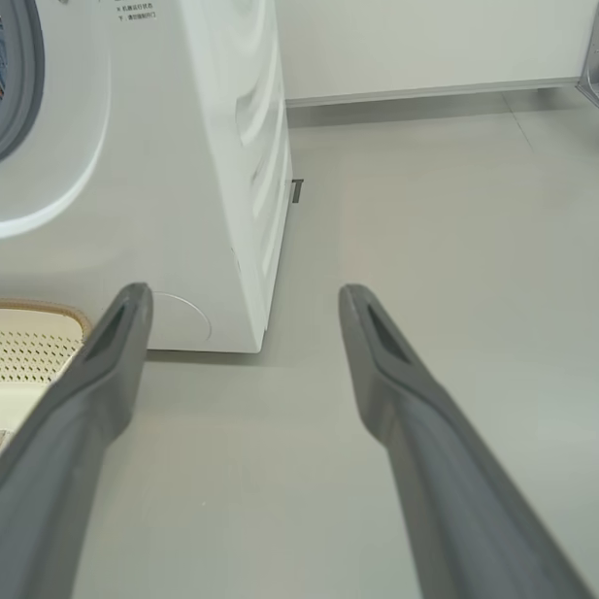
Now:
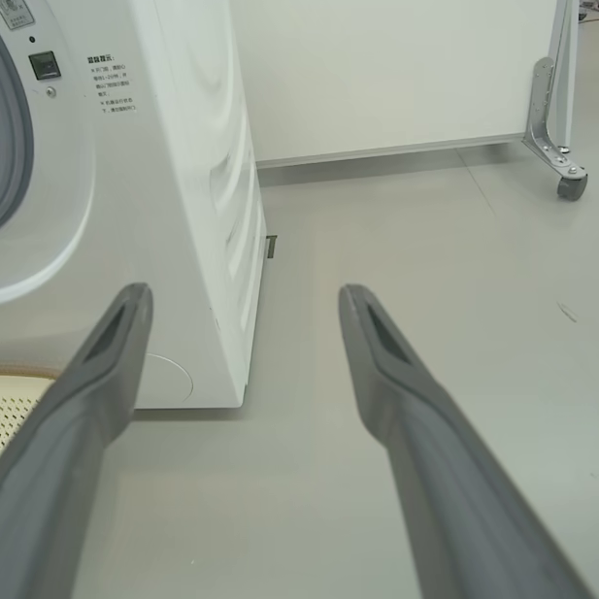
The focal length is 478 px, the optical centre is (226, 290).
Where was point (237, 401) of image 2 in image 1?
[256, 347]
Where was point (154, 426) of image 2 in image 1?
[172, 368]
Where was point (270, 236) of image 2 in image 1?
[296, 180]
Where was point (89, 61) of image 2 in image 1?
out of view
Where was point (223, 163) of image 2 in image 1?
[251, 93]
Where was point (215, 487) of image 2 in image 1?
[228, 432]
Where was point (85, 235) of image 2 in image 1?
[100, 164]
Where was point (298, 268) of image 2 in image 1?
[325, 214]
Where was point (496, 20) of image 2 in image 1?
out of view
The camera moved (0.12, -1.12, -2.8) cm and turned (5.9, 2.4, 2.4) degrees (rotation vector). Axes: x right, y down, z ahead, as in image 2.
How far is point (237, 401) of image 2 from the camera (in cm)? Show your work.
Same point in image 1: (256, 347)
Lens distortion: small
With the camera's turn undone = (256, 347) rotated by (-5.9, -2.4, -2.4) degrees = (240, 397)
Disparity in y = 397 − 401 = -4 px, too small to triangulate
Estimated depth ≈ 61.6 cm
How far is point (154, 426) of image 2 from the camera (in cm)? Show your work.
Same point in image 1: (172, 368)
Lens distortion: small
With the camera's turn undone = (172, 368) rotated by (-5.9, -2.4, -2.4) degrees = (155, 423)
Disparity in y = 423 − 426 = -3 px, too small to triangulate
Estimated depth ≈ 66.1 cm
